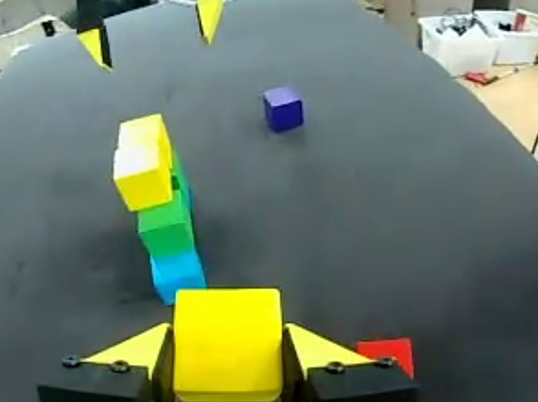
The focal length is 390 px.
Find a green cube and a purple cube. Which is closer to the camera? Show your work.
Green cube: at (165, 225), depth: about 23.5 cm
Purple cube: at (284, 103), depth: about 35.4 cm
Depths: 23.5 < 35.4
Closer to the camera: green cube
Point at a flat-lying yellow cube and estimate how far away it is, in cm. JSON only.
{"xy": [227, 329], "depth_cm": 10.5}
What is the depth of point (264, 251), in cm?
28.0
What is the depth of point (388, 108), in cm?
37.3
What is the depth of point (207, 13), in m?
0.295
